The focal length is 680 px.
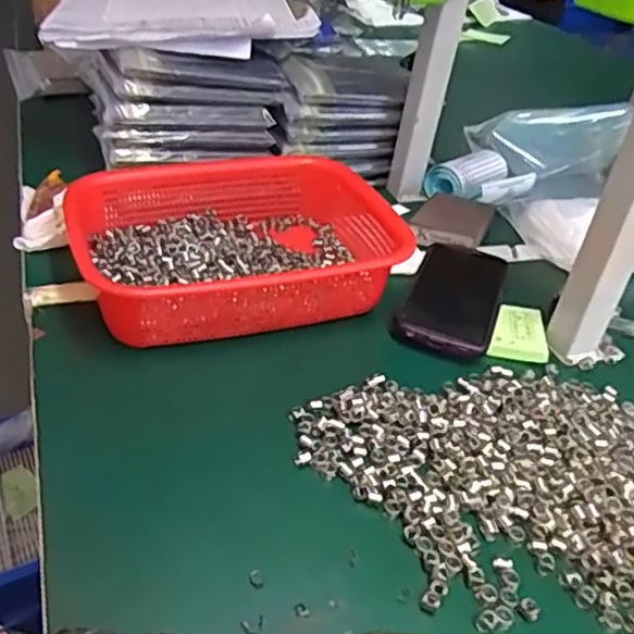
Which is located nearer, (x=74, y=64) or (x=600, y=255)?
(x=600, y=255)

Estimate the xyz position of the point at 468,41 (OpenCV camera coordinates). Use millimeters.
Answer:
(348, -657, 1633)

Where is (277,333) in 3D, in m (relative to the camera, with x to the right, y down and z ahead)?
(-0.037, 0.012, 0.587)

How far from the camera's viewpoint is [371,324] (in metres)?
0.638

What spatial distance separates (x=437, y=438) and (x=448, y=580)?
0.356ft

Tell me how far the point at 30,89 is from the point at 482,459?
930 mm

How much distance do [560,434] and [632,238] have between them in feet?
0.538

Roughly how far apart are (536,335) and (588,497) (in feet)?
0.613

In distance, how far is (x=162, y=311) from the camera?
0.519m

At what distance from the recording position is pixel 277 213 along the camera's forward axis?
28.97 inches

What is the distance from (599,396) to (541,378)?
1.72 inches

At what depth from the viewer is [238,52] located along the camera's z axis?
2.374ft

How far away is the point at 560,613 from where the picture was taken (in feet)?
1.400

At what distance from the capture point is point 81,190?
61.8 cm

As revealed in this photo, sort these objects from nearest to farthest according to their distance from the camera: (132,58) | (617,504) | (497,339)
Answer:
(617,504)
(497,339)
(132,58)

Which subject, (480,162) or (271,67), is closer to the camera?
(271,67)

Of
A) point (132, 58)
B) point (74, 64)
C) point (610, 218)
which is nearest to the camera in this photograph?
point (610, 218)

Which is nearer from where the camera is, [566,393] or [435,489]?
[435,489]

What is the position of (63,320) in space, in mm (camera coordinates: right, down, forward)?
(-222, 1, 569)

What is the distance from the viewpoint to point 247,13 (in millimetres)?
776

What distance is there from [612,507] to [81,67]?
965 mm

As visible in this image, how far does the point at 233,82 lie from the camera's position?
0.733 meters

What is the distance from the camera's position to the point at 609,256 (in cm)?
56.4
